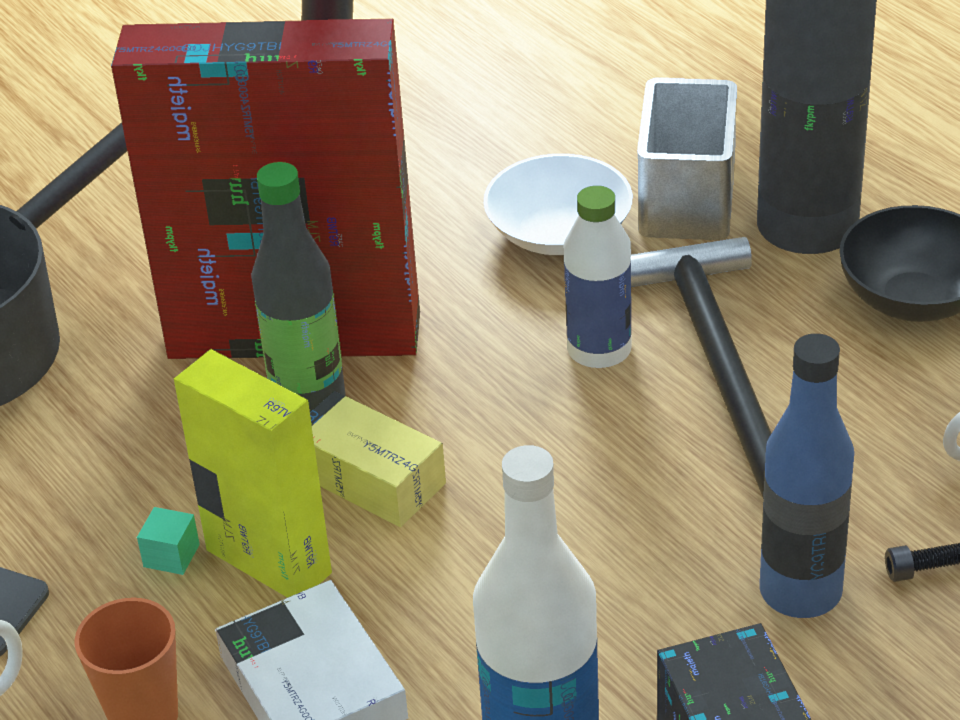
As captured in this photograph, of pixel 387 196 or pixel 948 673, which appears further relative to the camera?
pixel 387 196

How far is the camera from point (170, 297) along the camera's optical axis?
1.790m

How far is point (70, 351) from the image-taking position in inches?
72.79

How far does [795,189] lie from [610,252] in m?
0.213

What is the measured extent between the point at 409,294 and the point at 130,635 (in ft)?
1.280

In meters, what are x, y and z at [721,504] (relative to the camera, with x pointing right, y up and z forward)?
(0.182, -0.109, 1.678)

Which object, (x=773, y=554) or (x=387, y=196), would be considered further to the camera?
(x=387, y=196)

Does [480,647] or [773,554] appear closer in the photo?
[480,647]

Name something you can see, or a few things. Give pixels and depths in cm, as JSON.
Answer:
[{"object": "cube", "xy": [168, 540], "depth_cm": 163.4}]

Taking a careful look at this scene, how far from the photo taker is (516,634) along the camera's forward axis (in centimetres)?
133.9

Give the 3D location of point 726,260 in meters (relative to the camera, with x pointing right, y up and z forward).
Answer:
(0.207, 0.084, 1.865)

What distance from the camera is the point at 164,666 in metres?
1.489

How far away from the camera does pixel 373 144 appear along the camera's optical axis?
1681 millimetres

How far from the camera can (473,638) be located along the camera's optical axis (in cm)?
159.1

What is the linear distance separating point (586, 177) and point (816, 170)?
0.722ft

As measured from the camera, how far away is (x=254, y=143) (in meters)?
1.684

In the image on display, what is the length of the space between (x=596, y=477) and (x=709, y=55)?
582mm

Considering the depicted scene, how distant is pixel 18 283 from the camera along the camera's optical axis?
74.62 inches
